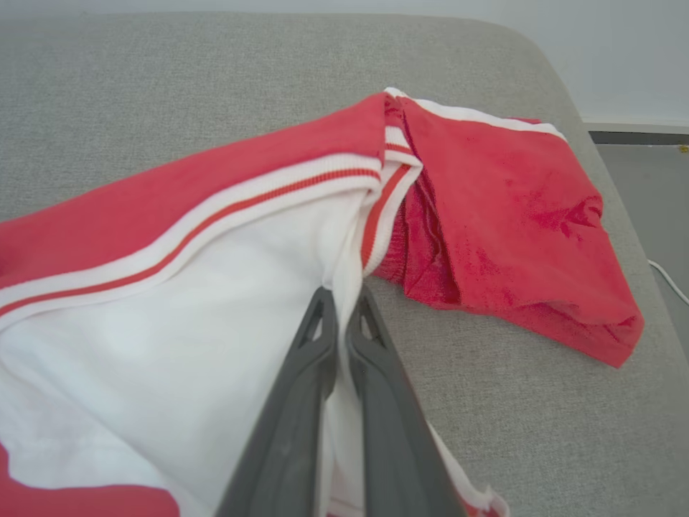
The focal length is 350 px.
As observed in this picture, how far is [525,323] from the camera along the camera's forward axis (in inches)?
7.73

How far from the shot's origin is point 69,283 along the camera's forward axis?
170 millimetres

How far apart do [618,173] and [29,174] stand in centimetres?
95.8

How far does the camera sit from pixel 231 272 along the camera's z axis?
0.541ft

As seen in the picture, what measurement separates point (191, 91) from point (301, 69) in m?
0.086

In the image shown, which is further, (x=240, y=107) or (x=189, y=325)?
(x=240, y=107)

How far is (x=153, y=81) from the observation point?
273 millimetres

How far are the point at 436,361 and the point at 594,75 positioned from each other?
0.691 meters

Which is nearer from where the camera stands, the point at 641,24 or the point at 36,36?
the point at 36,36

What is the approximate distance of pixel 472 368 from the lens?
200mm

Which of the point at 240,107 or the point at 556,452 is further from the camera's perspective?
the point at 240,107

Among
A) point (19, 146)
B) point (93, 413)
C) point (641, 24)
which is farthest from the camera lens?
point (641, 24)

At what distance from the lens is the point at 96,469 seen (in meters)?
0.149

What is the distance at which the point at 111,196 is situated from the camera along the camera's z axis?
209mm

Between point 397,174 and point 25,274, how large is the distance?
0.192 meters

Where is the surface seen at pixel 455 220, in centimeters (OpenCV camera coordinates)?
(5.3, -1.8, 17.0)

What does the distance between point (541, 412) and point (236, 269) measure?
0.187 m

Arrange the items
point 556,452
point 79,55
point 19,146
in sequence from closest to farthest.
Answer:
point 556,452 → point 19,146 → point 79,55

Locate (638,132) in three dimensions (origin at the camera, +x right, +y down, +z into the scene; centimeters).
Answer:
(64.5, -27.8, 76.0)

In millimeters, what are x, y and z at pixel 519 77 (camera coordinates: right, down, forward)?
(166, -172, 340)

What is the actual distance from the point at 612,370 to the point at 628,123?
30.48 inches

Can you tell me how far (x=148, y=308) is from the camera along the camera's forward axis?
0.166m

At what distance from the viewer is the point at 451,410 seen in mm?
190
